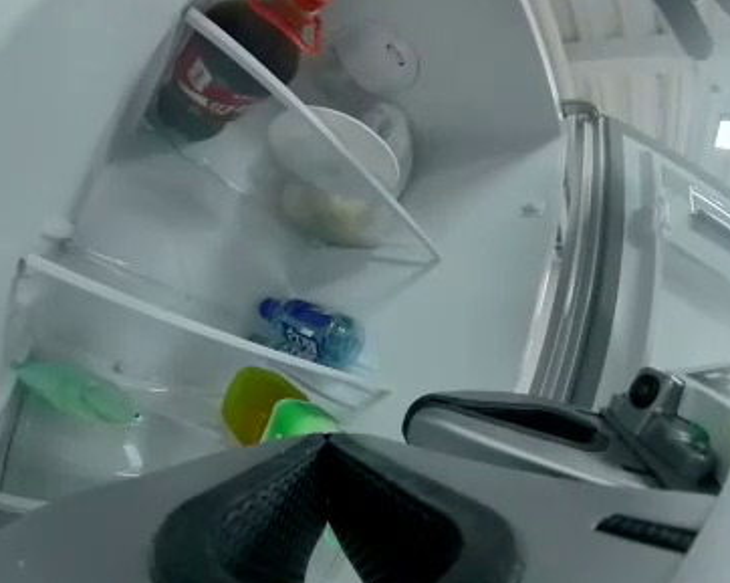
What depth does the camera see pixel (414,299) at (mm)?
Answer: Roughly 449 mm from the viewpoint.
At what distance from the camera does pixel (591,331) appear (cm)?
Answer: It's about 30.2 cm away.
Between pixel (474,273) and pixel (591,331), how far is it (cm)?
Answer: It's about 16.4 cm.
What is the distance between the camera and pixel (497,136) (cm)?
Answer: It's about 43.7 cm away.
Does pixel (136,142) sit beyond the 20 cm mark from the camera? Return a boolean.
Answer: True
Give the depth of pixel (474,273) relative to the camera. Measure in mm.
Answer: It's 411 mm away.
